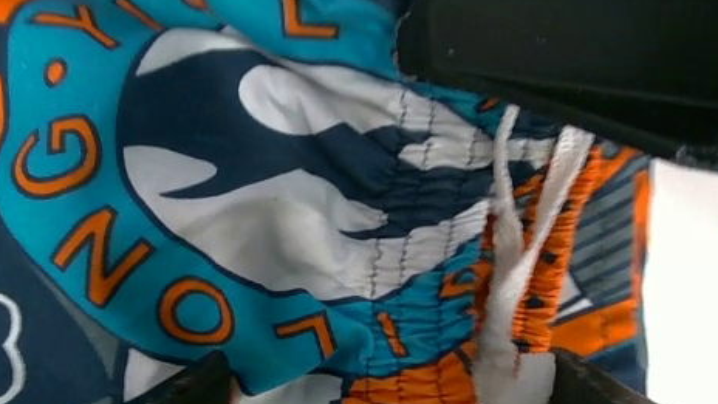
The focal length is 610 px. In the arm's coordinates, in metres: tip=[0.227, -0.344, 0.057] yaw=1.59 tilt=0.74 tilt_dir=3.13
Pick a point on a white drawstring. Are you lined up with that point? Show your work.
White drawstring: at (514, 383)
Where the gripper would land if it went straight down: (390, 361)
Error right in the image ≈ 0.029 m
Error up in the image ≈ -0.003 m
Image right, in the arm's axes = (cos(yaw), sin(yaw)) = (cos(1.59), sin(1.59)) = (-0.019, 1.000)
Image up, in the arm's axes = (-sin(yaw), cos(yaw)) = (-1.000, -0.019)
Move = error right × image right + error up × image up = 0.029 × (-0.019, 1.000) + (-0.003) × (-1.000, -0.019) = (0.002, 0.029) m
Goal = tip + move = (0.227, -0.344) + (0.002, 0.029) = (0.229, -0.315) m
Distance to move = √(0.002² + 0.029²) = 0.029 m
Lined up (within 0.02 m)? 0.029 ≥ 0.02, so no
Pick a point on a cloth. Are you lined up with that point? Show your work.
Cloth: at (169, 154)
Where the gripper would land if it went straight down: (390, 361)
Error right in the image ≈ -0.052 m
Error up in the image ≈ 0.051 m
Image right, in the arm's axes = (cos(yaw), sin(yaw)) = (cos(1.59), sin(1.59)) = (-0.019, 1.000)
Image up, in the arm's axes = (-sin(yaw), cos(yaw)) = (-1.000, -0.019)
Move = error right × image right + error up × image up = -0.052 × (-0.019, 1.000) + 0.051 × (-1.000, -0.019) = (-0.050, -0.053) m
Goal = tip + move = (0.227, -0.344) + (-0.050, -0.053) = (0.177, -0.397) m
Distance to move = √((-0.050)² + (-0.053)²) = 0.073 m
Lined up (within 0.02 m)? 0.073 ≥ 0.02, so no
